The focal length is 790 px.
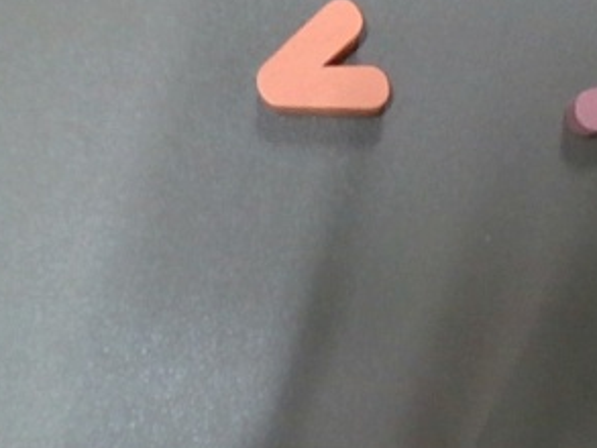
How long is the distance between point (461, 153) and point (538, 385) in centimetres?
5.0

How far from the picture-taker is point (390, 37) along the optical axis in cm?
16.2

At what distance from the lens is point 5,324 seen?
0.522 feet

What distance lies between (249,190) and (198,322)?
0.028 metres

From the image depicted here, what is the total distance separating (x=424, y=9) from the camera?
0.162 m

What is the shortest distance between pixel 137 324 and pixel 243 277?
0.89 inches

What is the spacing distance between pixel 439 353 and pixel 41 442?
8.0cm

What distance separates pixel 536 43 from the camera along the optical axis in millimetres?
161

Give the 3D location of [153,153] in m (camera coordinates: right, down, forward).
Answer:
(-0.028, -0.014, 0.161)

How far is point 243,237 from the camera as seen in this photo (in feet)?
0.522

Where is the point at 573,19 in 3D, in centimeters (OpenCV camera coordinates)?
(5.7, -4.3, 16.1)

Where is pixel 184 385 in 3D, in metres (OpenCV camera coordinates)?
(-0.022, 0.032, 0.157)

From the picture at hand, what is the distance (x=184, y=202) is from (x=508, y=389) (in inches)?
2.95

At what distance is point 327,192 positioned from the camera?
0.523ft

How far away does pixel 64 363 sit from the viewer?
0.158m

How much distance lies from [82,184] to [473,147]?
7.9cm

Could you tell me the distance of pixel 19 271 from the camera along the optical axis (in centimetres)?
16.0

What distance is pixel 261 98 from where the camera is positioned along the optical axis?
16.1 centimetres
